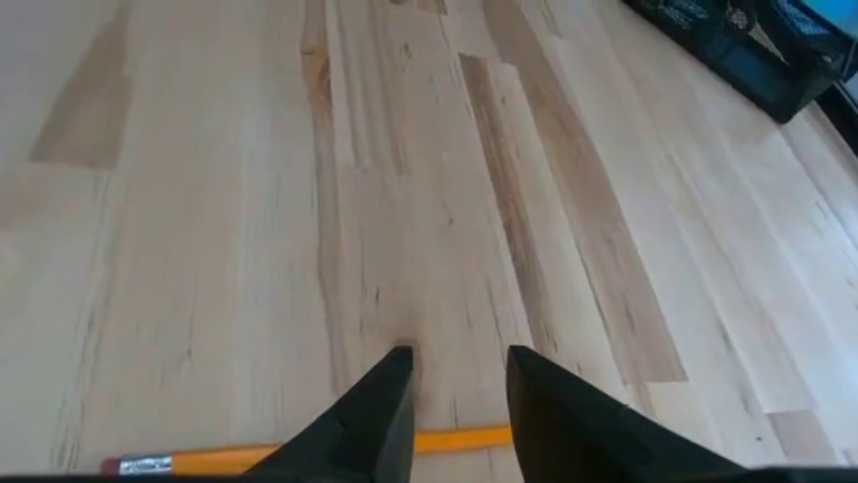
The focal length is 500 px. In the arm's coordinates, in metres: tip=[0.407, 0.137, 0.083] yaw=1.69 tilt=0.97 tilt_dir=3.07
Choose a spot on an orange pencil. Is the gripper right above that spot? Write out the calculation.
Orange pencil: at (216, 462)
Where the gripper would land: (383, 460)
Gap right in the image ≈ -0.056 m
Gap up in the image ≈ -0.005 m
Image right, in the arm's axes = (cos(yaw), sin(yaw)) = (cos(1.69), sin(1.69)) = (-0.119, 0.993)
Image up, in the arm's axes = (-sin(yaw), cos(yaw)) = (-0.993, -0.119)
Move = gap right × image right + gap up × image up = -0.056 × (-0.119, 0.993) + (-0.005) × (-0.993, -0.119) = (0.012, -0.055) m
New position = tip + move = (0.407, 0.137) + (0.012, -0.055) = (0.419, 0.082) m
Distance to move = √(0.012² + (-0.055)²) = 0.056 m
Lined up (within 0.02 m)? 0.056 ≥ 0.02, so no
